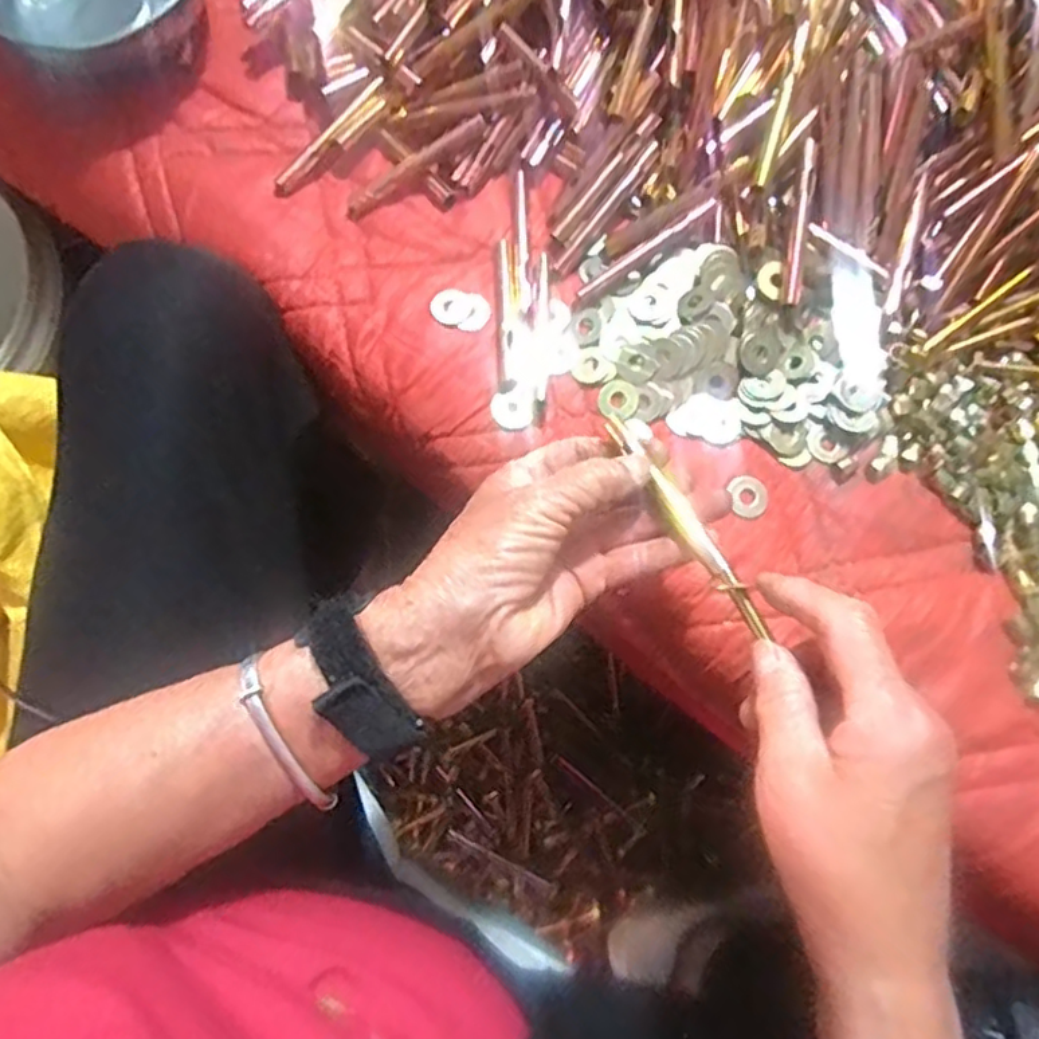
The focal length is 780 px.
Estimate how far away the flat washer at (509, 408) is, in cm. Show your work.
Endpoints: (517, 383), (517, 431)
Actual size ≈ 2.6 cm
Apparent size = 431 - 383 = 48 px
Depth = focal length · actual size / apparent size = 780 · 2.6 / 48 = 42.2 cm
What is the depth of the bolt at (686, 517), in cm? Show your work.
Endpoints: (614, 416), (760, 639)
Actual size ≈ 11.7 cm
Apparent size = √((760 - 614)² + (639 - 416)²) = 267 px
Depth = focal length · actual size / apparent size = 780 · 11.7 / 267 = 34.2 cm
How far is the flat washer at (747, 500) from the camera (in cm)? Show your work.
Endpoints: (747, 475), (747, 520)
Actual size ≈ 2.3 cm
Apparent size = 520 - 475 = 45 px
Depth = focal length · actual size / apparent size = 780 · 2.3 / 45 = 39.9 cm
